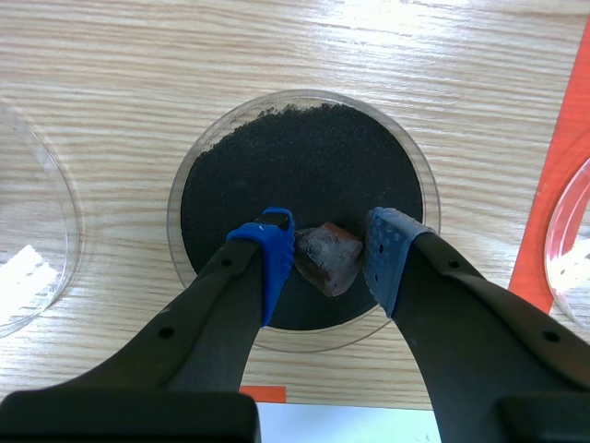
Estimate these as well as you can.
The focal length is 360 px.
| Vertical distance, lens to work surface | 0.129 m |
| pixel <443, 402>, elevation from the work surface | 0.045 m |
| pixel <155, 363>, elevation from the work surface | 0.068 m |
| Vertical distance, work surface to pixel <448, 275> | 0.039 m |
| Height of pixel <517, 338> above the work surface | 0.065 m |
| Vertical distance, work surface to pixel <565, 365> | 0.074 m |
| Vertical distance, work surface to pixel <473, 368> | 0.055 m |
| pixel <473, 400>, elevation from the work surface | 0.057 m |
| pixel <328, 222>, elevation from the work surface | 0.000 m |
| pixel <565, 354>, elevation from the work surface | 0.070 m |
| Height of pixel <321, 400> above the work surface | 0.000 m |
